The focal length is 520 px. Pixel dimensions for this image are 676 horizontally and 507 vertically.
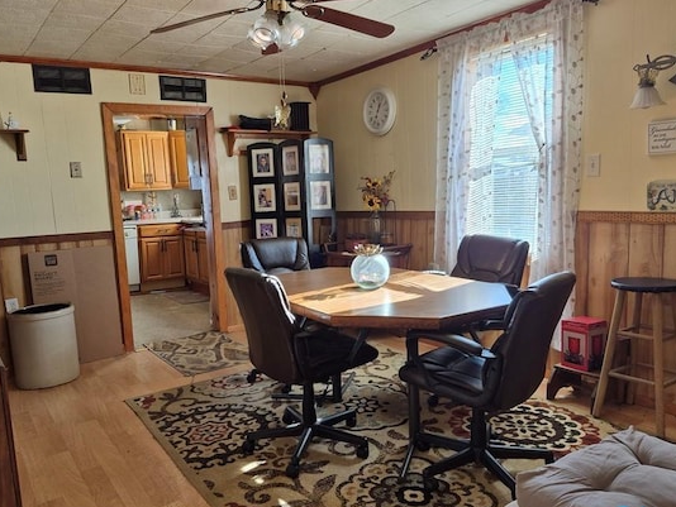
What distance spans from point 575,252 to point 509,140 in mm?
913

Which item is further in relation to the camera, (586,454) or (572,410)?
(572,410)

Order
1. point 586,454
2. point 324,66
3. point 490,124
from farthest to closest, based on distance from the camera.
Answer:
point 324,66
point 490,124
point 586,454

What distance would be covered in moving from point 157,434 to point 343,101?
356cm

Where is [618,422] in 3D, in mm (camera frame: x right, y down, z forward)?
(1504, 911, 2827)

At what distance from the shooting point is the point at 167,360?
4.20m

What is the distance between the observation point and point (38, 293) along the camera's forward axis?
13.3 ft

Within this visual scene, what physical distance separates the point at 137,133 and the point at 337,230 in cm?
357

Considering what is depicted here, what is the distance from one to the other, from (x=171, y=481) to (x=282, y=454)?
54 centimetres

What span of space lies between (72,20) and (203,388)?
2.48m

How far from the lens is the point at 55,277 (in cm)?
412

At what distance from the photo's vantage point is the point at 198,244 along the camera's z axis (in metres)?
6.86

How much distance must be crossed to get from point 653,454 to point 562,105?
230cm

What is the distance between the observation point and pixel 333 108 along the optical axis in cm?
532

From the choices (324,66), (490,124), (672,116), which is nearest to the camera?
(672,116)

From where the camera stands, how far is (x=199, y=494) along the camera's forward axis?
2.25 meters

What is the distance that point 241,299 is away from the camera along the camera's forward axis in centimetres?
245

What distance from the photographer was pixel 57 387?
3694 mm

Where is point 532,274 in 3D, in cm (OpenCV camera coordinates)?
(128, 14, 349)

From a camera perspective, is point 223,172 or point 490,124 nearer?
point 490,124

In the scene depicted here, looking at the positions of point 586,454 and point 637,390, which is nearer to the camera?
point 586,454

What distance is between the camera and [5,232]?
398 cm

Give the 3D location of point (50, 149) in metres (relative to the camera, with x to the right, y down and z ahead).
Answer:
(-2.29, -0.82, 4.14)
